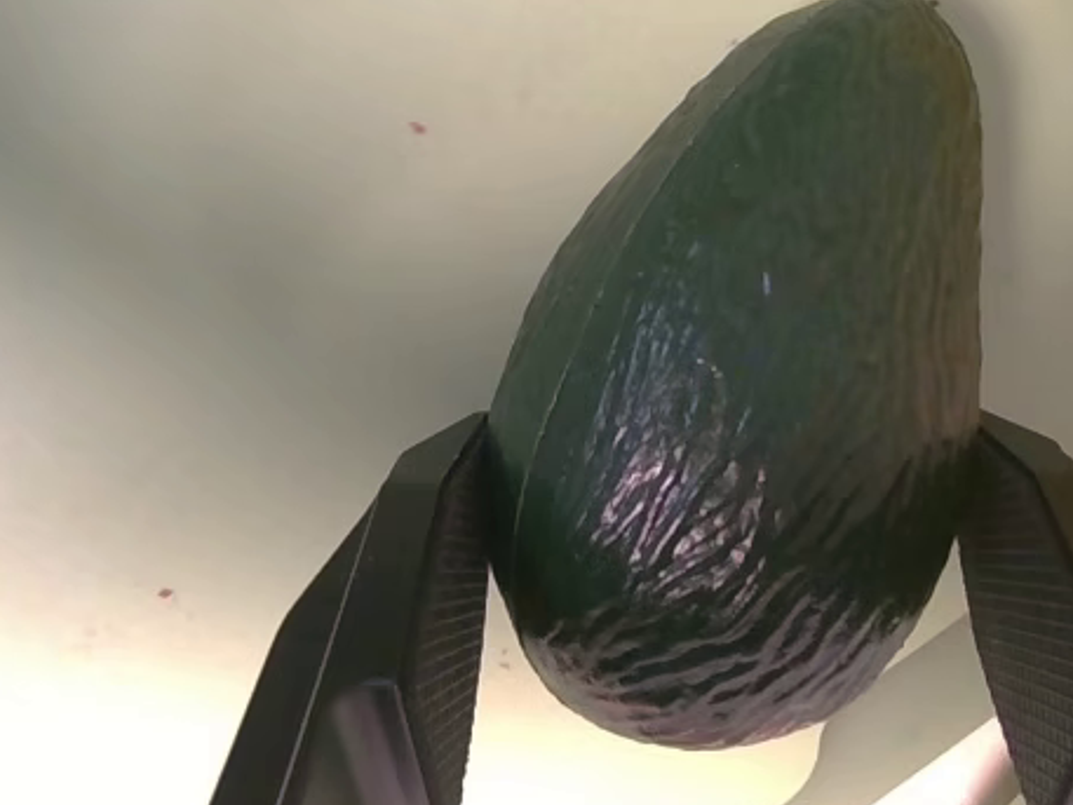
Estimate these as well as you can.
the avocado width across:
5.7 cm
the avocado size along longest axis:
8.4 cm
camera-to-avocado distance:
9.5 cm
